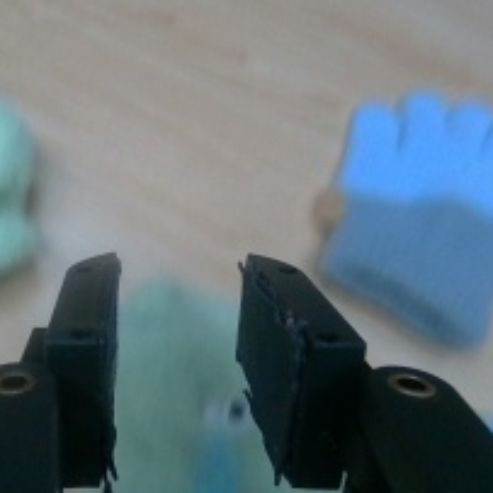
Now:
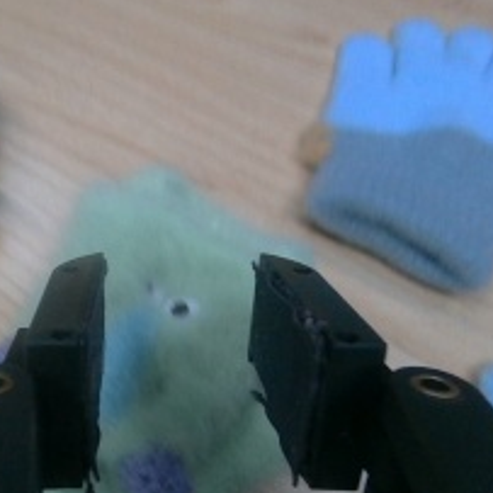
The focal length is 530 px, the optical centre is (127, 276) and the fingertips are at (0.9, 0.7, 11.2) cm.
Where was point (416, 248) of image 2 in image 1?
[419, 310]
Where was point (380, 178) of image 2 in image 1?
[389, 241]
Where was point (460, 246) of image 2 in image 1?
[458, 308]
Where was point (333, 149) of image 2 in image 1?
[346, 212]
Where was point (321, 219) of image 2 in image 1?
[335, 277]
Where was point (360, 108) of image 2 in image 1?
[370, 174]
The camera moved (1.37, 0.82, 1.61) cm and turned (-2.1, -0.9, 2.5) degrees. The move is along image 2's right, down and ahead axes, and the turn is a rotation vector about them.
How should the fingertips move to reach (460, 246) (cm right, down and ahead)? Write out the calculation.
Match in image 1: (458, 308)
Lens distortion: small
Corrected for the turn = (458, 308) rotated by (2.1, 0.9, -2.5) degrees = (470, 274)
Disparity in y = 274 - 246 = 28 px
Pixels from centre = 274 - 276 = -2 px
Depth = (focal length * move down - pixels from centre * move ahead) / disparity = (530 * 0.82 - (-2) * 1.61) / 28 = (434.6 - (-3.22)) / 28 = 437.82 / 28 = 15.6 cm
Right of the camera = (x - centre x) * depth / focal length = (460 - 127) * 15.6 / 530 = 9.8 cm
Down from the camera = (y - centre y) * depth / focal length = (246 - 276) * 15.6 / 530 = -0.9 cm
Offset = (right, down, depth) - fingertips = (9.8, -0.9, 15.6) - (0.9, 0.7, 11.2) = (8.9, -1.6, 4.4) cm
Between the fingers? no
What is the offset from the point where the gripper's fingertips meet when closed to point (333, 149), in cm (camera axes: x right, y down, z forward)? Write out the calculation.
Match in image 1: (346, 212)
Lens distortion: small
Corrected for the turn = (346, 212) rotated by (2.1, 0.9, -2.5) degrees = (354, 182)
Disparity in y = 182 - 149 = 33 px
Pixels from centre = 182 - 276 = -94 px
Depth = (focal length * move down - pixels from centre * move ahead) / disparity = (530 * 0.82 - (-94) * 1.61) / 33 = (434.6 - (-151.34)) / 33 = 585.94 / 33 = 17.8 cm
Right of the camera = (x - centre x) * depth / focal length = (333 - 127) * 17.8 / 530 = 6.9 cm
Down from the camera = (y - centre y) * depth / focal length = (149 - 276) * 17.8 / 530 = -4.3 cm
Offset = (right, down, depth) - fingertips = (6.9, -4.3, 17.8) - (0.9, 0.7, 11.2) = (6.0, -5.0, 6.6) cm
Between the fingers? no
